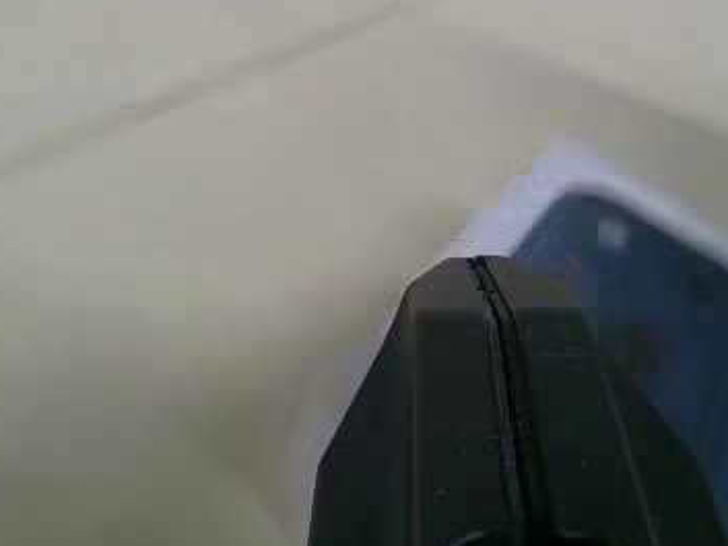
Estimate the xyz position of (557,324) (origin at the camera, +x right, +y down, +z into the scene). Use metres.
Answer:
(0.018, 0.005, 0.074)

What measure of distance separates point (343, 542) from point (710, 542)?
2.6 centimetres

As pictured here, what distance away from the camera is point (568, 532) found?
57mm

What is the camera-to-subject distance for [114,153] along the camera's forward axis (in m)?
0.226

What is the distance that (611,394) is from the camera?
67 mm

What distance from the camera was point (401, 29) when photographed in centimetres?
31.1

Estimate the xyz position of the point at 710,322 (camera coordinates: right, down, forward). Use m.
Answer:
(0.069, 0.010, 0.160)

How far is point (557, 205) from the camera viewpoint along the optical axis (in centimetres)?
17.3

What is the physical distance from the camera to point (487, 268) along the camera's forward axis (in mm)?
87

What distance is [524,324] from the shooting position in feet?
0.243

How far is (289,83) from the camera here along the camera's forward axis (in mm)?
268

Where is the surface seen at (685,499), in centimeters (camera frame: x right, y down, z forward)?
(2.4, 1.7, 6.1)

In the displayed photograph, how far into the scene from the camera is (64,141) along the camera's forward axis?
22.5 cm
